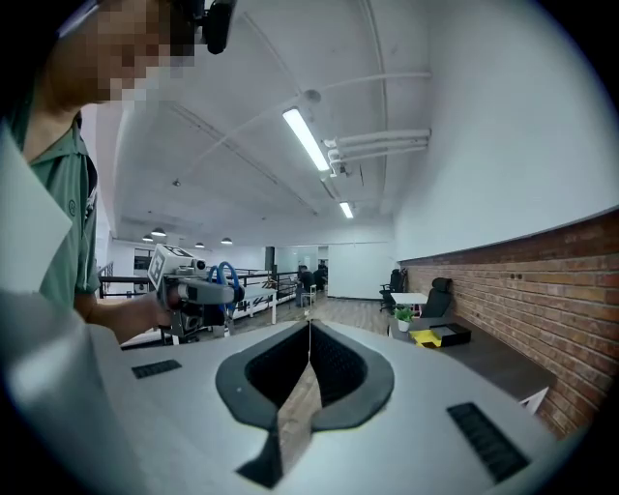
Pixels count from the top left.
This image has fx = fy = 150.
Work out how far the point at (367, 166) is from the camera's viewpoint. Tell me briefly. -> The estimated depth of the point at (367, 166) from the camera is 7.9 ft.
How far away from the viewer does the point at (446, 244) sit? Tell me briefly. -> From the lens, the point at (446, 244) is about 4.0 ft away.
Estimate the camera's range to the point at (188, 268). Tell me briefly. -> From the viewpoint of this photo, the point at (188, 268) is 0.7 ft away.
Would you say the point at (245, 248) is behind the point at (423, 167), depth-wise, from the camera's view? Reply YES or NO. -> YES.
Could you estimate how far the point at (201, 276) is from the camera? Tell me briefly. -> From the viewpoint of this photo, the point at (201, 276) is 0.8 ft away.
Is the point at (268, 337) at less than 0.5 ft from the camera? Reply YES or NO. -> YES.
